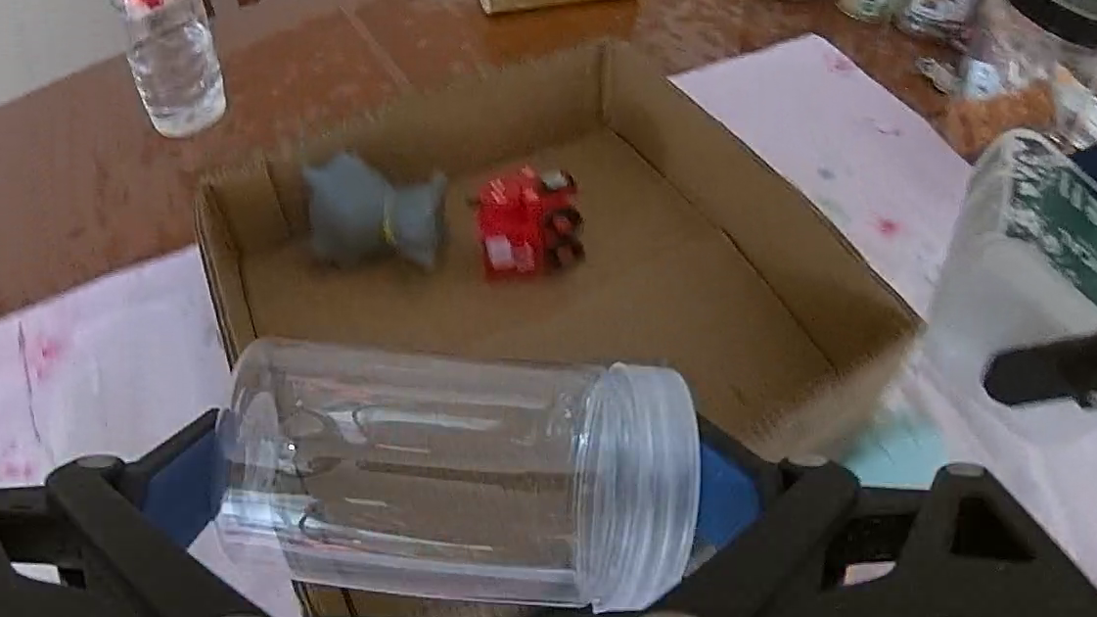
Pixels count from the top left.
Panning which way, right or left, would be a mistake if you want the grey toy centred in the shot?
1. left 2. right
2
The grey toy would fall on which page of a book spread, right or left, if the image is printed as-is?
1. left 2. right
1
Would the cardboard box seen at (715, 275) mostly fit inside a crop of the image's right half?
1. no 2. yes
2
